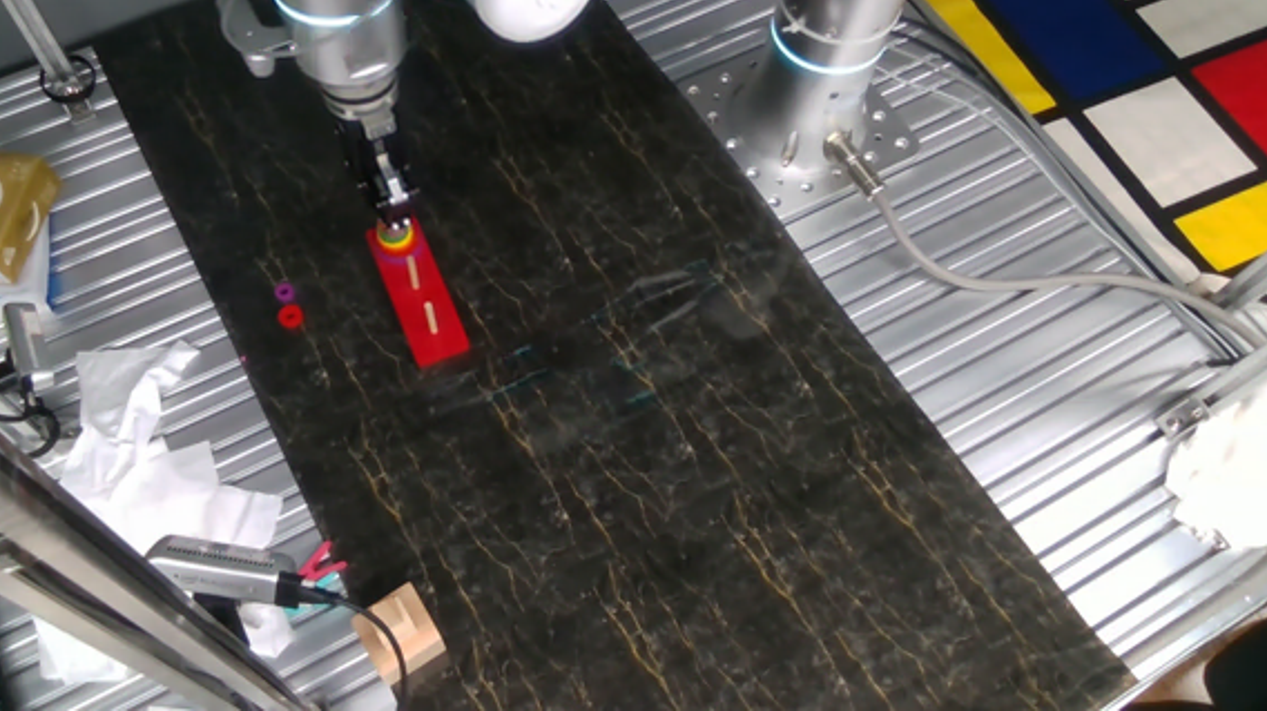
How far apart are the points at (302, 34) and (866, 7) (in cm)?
53.7
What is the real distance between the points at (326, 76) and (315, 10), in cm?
7.5
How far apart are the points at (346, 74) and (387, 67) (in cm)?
3.5
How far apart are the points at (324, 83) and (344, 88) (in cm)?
1.7
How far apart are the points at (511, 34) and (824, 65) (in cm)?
44.7
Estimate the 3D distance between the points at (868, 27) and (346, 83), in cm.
52.0
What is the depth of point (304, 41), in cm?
82.2
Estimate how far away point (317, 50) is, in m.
0.826
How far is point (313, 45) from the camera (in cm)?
82.5
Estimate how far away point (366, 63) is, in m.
0.842
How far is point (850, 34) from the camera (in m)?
1.027
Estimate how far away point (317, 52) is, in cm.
82.7
